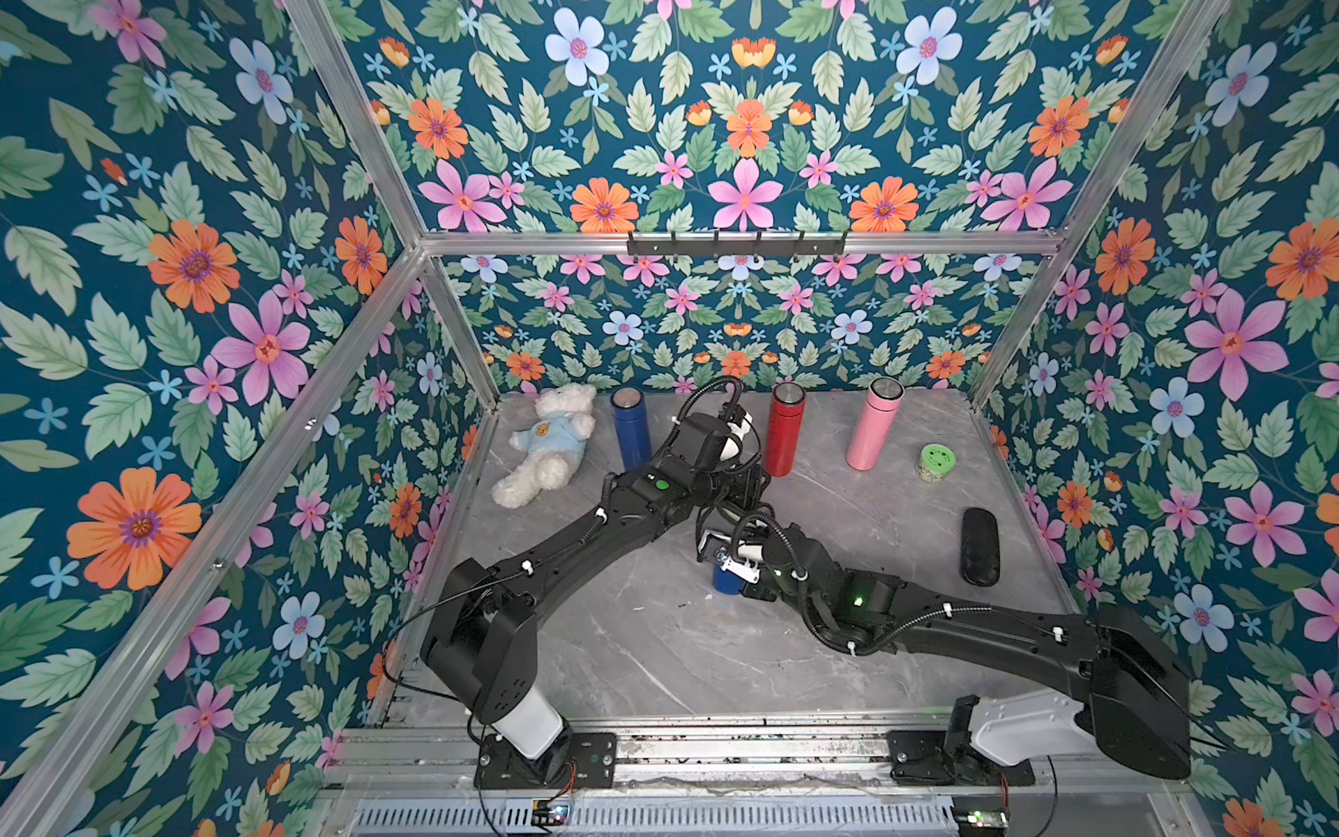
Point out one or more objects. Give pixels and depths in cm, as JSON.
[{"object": "pink thermos", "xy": [885, 394], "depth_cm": 93.3}, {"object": "green round lid container", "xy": [936, 460], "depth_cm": 104.5}, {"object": "black hook rail", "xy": [673, 247], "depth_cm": 93.6}]
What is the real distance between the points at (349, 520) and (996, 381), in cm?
132.9
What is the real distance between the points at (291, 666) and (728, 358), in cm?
92.6
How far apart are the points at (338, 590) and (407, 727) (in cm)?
24.1
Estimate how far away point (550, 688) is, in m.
0.826
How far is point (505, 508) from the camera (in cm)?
100.1
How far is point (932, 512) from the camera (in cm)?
102.7
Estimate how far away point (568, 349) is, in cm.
115.7
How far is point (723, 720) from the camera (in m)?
0.811
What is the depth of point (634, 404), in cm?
91.6
